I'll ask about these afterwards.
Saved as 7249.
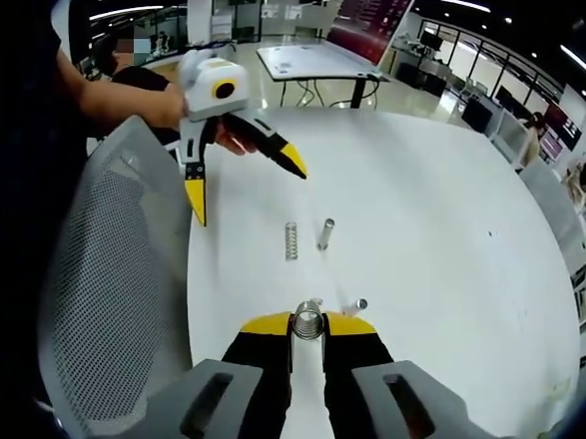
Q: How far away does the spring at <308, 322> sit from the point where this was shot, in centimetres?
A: 11.4 centimetres
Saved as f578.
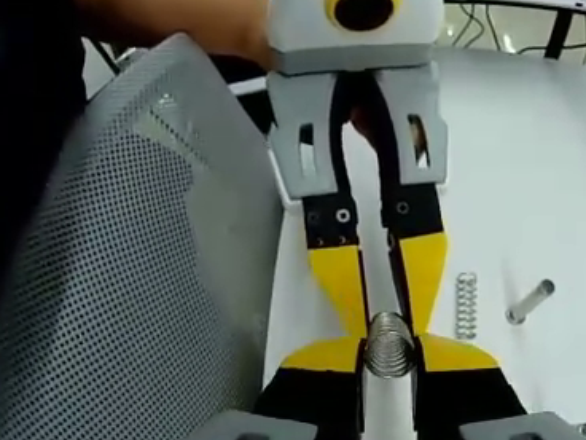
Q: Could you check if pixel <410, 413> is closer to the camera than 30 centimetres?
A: yes
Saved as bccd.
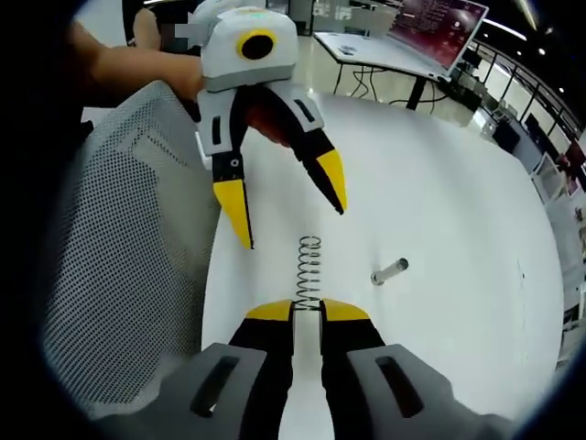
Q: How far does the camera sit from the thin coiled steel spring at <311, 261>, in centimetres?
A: 20.9 centimetres
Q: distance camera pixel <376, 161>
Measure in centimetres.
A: 29.8 centimetres
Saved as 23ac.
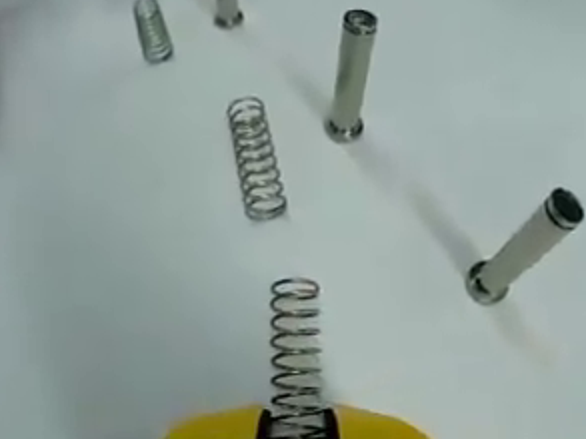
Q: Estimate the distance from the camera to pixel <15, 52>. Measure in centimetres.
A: 21.9 centimetres
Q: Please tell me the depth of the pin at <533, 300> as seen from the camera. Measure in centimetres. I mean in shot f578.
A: 17.7 centimetres
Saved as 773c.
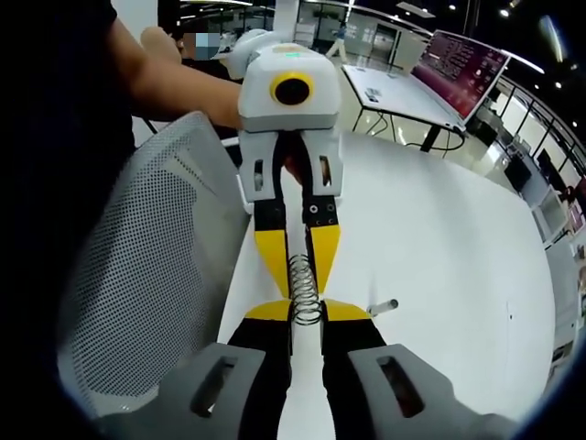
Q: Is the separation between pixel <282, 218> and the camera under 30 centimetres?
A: yes
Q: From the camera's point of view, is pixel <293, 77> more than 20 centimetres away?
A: no
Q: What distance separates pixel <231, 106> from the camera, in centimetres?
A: 20.4 centimetres
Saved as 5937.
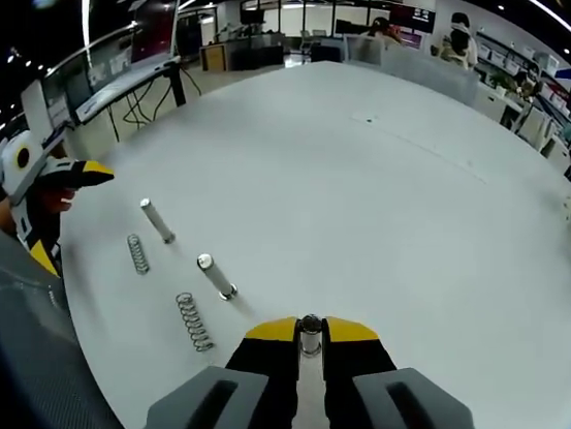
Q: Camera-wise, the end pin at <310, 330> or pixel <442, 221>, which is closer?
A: the end pin at <310, 330>
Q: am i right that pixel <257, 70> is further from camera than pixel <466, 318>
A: yes
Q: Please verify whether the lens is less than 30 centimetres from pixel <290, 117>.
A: no
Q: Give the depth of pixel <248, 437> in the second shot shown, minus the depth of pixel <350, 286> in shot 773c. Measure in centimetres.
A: -18.6 centimetres
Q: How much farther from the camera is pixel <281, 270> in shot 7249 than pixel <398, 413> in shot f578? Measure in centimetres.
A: 7.4 centimetres
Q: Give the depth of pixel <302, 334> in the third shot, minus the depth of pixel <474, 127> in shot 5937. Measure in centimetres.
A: -27.0 centimetres
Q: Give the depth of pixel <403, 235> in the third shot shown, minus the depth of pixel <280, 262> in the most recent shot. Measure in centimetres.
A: 3.1 centimetres
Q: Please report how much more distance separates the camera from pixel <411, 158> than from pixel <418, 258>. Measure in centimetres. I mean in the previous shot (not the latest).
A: 16.9 centimetres
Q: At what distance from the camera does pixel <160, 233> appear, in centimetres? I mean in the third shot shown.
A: 16.9 centimetres
